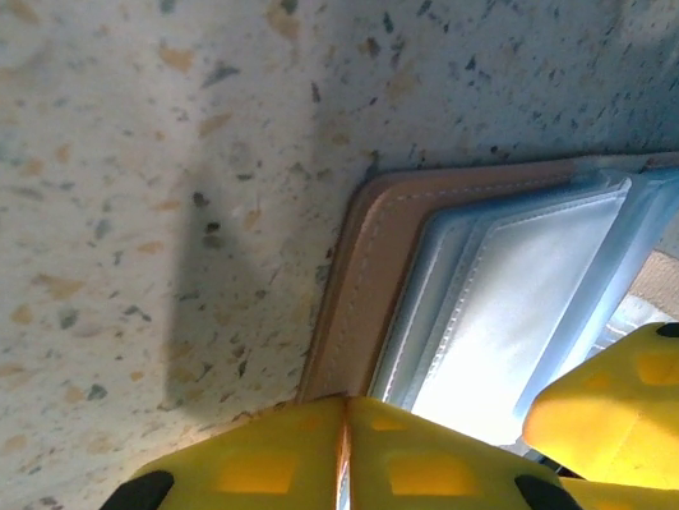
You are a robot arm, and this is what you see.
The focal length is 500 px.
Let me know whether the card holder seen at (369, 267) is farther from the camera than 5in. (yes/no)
no
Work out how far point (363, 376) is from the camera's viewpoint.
3.6in
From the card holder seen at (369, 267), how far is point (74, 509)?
2.0in
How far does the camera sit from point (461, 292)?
3.6in
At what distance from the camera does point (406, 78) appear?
2.5in
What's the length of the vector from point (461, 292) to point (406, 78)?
1.7in
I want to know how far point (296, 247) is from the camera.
2.6in
